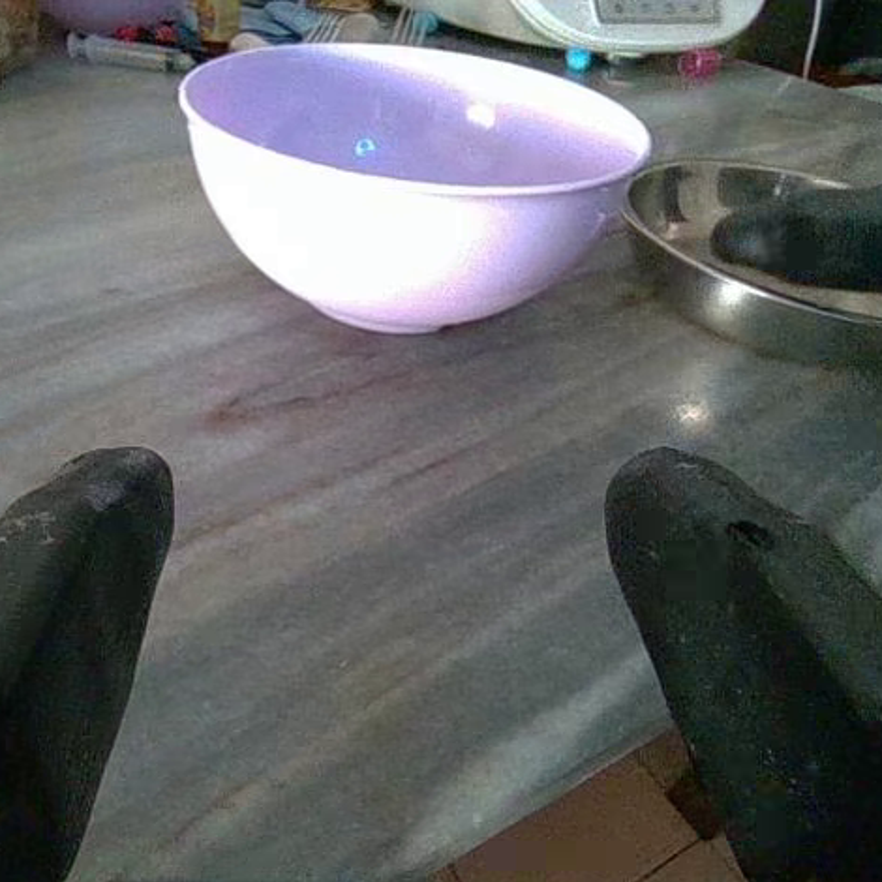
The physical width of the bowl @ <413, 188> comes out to 109 mm.
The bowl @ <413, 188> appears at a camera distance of 174 mm.
